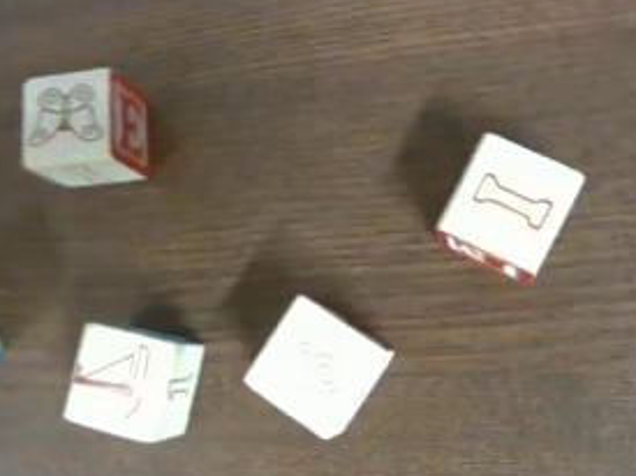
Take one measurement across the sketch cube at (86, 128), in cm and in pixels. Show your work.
Real size ≈ 4.0 cm
Opposite edges: (24, 128), (149, 128)
Size in pixels = 149 − 24 = 125 px
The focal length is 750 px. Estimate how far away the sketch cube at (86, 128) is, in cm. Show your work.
Distance from the camera = focal length × real size ÷ size in pixels = 750 × 4.0 ÷ 125 = 24.0 cm
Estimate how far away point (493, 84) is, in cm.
24.3
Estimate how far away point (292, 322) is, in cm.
21.6
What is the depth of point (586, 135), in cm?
23.6
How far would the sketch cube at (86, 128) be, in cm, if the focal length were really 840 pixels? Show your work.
Distance from the camera = focal length × real size ÷ size in pixels = 840 × 4.0 ÷ 125 = 26.9 cm
